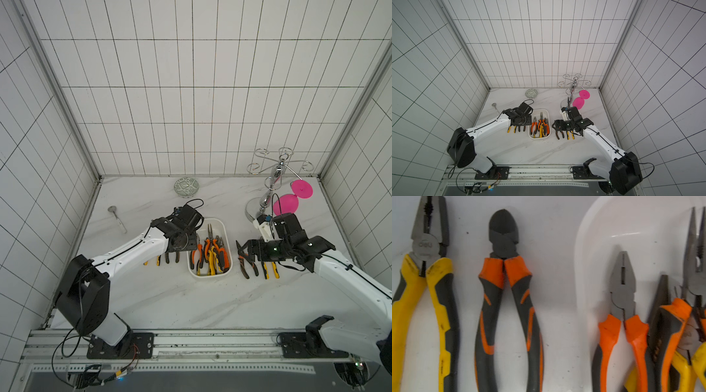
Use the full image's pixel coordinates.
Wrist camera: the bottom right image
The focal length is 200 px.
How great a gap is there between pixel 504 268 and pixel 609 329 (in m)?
0.102

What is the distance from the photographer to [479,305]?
0.190 metres

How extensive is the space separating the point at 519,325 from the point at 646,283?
0.408 feet

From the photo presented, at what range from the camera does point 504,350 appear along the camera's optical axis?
190mm

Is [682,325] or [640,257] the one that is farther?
[640,257]

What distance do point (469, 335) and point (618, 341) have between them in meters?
0.137

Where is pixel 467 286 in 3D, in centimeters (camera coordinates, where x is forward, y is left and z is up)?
(19.0, 7.1, 0.6)

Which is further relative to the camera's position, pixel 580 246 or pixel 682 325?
pixel 682 325

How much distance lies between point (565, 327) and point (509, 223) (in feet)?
0.321

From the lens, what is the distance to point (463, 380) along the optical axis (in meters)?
0.191

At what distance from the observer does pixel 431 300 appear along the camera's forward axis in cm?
19.1

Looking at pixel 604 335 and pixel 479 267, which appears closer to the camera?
pixel 604 335

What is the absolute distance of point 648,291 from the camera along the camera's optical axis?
0.183 m

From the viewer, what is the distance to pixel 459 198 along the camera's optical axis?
190 mm

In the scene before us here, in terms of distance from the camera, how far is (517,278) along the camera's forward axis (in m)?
0.172

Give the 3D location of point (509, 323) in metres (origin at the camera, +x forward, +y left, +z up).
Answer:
(0.189, 0.035, -0.026)

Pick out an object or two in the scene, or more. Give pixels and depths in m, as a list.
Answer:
- orange-handled cutter [490, 307]: 0.173 m

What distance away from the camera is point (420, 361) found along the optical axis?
19.3cm
